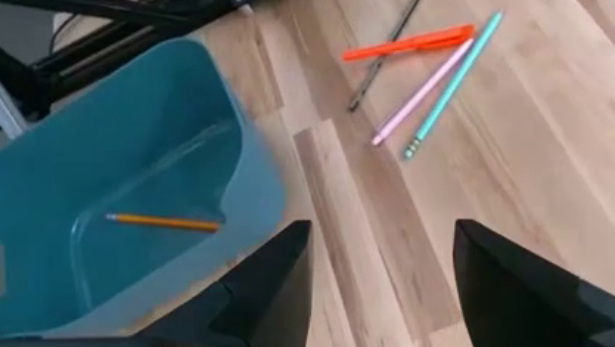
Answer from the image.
viewer distance to point (285, 312) - 0.077 meters
point (494, 155) depth (from camera) - 0.413 meters
sensor-to-point (509, 146) distance - 0.411 meters
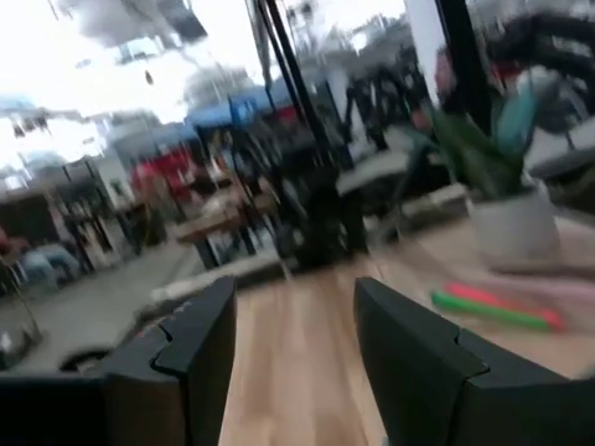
viewer distance to point (374, 41) - 4.253 meters
point (93, 264) depth (from camera) - 4.964 meters
sensor-to-point (159, 77) distance - 4.792 meters
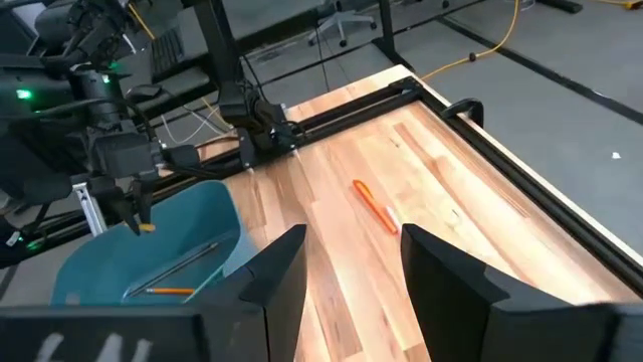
viewer distance to point (116, 35) - 0.377 meters
point (206, 269) depth (from camera) - 0.567 meters
sensor-to-point (86, 197) distance - 0.662 meters
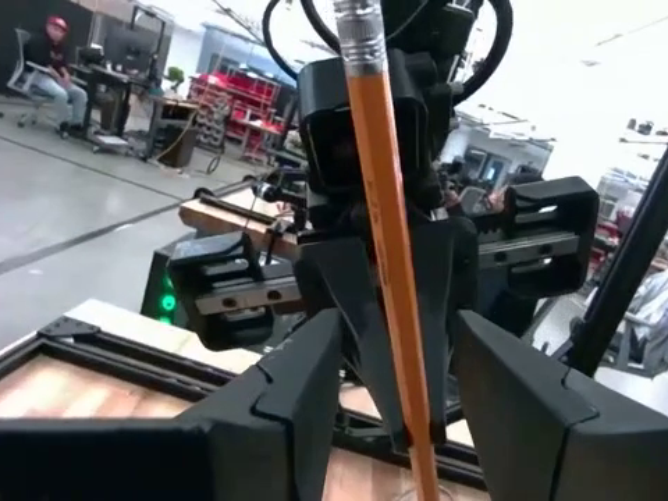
viewer distance to point (57, 304) - 2.466 meters
point (135, 248) depth (from camera) - 3.456 meters
sensor-to-point (132, 185) distance - 4.971 meters
